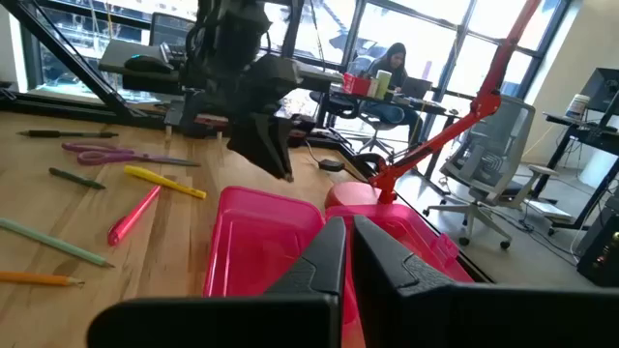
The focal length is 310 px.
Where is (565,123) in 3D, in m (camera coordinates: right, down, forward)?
(2.442, -0.513, 3.032)

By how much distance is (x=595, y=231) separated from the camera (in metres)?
2.35

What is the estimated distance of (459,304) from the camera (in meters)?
0.04

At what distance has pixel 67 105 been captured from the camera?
25.38 inches

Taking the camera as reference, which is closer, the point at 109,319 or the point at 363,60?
the point at 109,319

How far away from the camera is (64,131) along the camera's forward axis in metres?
0.54

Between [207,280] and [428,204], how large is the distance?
2.81m

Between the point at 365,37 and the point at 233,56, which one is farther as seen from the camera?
the point at 365,37

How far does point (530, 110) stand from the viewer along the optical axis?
6.564 ft

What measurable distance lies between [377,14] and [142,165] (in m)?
3.39

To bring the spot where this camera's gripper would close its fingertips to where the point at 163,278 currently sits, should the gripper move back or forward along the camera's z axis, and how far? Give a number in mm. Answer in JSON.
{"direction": "forward", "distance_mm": 202}

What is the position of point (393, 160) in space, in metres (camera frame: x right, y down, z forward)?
(0.130, -0.025, 0.521)

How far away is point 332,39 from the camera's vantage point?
327.4cm

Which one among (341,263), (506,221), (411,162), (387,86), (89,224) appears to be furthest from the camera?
(506,221)

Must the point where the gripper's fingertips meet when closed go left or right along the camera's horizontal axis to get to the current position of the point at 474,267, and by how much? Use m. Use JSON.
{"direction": "right", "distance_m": 0.211}

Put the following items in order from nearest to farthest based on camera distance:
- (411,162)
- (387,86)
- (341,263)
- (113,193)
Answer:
(341,263) < (113,193) < (411,162) < (387,86)

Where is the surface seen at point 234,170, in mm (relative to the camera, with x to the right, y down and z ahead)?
(-146, -10, 574)

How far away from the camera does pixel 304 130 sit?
446 mm

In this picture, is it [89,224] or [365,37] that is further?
[365,37]

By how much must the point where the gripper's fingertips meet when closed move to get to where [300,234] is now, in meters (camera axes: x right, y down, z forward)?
(-0.030, 0.062, 0.323)

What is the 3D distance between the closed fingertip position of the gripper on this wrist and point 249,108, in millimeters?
289

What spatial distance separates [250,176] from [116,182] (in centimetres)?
20.7

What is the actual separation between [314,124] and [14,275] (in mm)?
352

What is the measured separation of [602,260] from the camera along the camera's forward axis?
2.22 m

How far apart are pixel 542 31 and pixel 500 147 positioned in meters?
2.71

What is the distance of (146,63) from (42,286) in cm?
72.1

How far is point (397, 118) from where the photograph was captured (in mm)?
3435
